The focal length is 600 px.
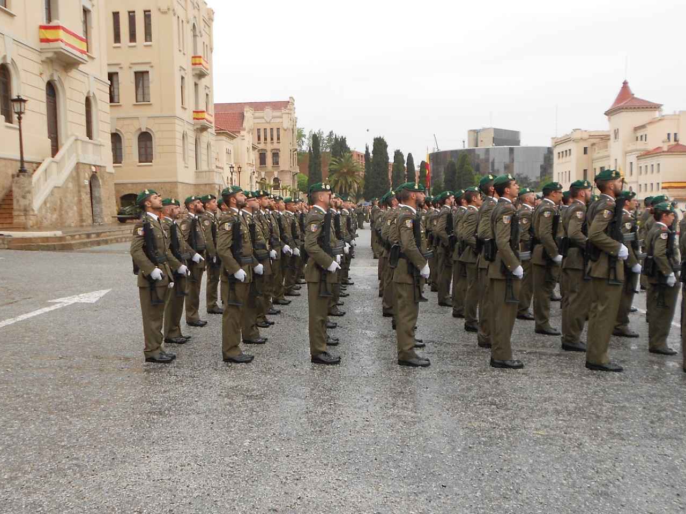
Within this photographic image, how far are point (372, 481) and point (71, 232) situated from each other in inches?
752

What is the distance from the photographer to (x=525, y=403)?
5.65 m

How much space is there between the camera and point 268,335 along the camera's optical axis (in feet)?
28.2

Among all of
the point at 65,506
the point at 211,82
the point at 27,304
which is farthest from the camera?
the point at 211,82

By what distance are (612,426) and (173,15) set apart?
38469 millimetres

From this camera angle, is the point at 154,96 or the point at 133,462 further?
the point at 154,96

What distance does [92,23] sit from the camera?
28.4m

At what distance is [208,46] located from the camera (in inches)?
1804

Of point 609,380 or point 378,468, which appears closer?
point 378,468

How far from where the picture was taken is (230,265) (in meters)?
7.06

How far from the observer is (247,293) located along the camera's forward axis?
740 cm

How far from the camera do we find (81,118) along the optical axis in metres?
27.2

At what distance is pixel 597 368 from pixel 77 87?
2645 centimetres

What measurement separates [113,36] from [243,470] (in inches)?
1552

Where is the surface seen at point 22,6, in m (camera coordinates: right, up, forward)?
(-12.30, 9.64, 22.09)

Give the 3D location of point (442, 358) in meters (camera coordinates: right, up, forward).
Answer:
(1.19, -1.23, 7.32)

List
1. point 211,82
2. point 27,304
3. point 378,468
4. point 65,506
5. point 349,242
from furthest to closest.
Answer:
point 211,82, point 349,242, point 27,304, point 378,468, point 65,506

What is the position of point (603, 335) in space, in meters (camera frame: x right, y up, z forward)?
(2.84, -0.86, 6.77)

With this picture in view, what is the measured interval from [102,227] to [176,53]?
17.7 m

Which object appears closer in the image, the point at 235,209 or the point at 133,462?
the point at 133,462

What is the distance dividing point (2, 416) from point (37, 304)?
5.56 meters

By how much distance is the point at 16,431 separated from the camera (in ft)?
15.4

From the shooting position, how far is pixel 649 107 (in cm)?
8157
